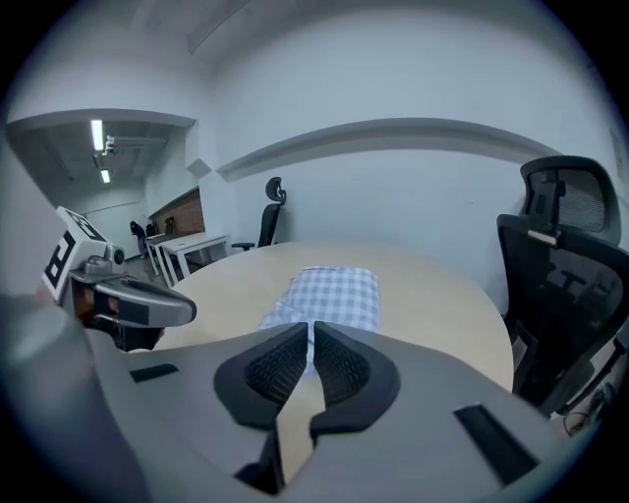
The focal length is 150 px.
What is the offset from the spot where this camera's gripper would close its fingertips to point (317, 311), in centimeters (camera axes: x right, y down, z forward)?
(1.9, 4.4, 11.2)

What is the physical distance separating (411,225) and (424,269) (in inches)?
24.85

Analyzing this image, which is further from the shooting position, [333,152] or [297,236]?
[297,236]

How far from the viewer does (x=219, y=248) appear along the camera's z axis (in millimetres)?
1671

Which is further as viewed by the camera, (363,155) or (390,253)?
(363,155)

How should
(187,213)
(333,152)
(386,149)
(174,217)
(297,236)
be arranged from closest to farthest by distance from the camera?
(386,149)
(333,152)
(297,236)
(187,213)
(174,217)

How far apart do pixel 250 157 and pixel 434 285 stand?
1627mm

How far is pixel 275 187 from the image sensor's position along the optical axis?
3.345 feet

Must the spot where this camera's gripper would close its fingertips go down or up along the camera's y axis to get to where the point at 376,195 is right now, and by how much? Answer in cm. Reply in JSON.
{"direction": "up", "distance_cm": 42.5}

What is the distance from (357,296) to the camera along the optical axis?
225 millimetres

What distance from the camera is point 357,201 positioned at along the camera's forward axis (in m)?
1.033

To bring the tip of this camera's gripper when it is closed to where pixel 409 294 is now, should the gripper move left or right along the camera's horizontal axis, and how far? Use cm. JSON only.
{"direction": "right", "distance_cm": 24.1}

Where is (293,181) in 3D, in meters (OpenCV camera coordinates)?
(-0.145, -0.580, 1.208)

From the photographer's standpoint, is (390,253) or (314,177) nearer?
(390,253)

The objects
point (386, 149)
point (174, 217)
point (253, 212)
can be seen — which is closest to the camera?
point (386, 149)

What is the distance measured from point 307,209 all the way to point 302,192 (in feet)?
0.508

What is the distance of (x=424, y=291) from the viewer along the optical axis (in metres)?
0.309

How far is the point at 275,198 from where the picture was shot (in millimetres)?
1009

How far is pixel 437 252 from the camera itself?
866mm

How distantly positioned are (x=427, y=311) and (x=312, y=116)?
1255 millimetres

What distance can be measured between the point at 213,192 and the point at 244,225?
0.536 meters

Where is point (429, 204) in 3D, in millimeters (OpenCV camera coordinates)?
(798, -295, 818)

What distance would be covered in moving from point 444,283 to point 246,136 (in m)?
1.694

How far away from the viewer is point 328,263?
1.772 feet

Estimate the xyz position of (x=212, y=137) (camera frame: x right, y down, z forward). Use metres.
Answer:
(-1.116, -1.283, 1.286)

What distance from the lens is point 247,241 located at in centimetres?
165.8

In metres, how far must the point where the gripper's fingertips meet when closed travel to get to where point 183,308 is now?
0.128
